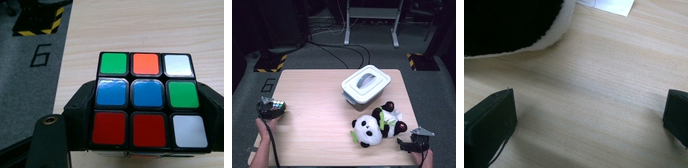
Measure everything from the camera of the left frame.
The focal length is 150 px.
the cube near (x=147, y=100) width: 0.016 m
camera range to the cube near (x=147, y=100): 0.079 m
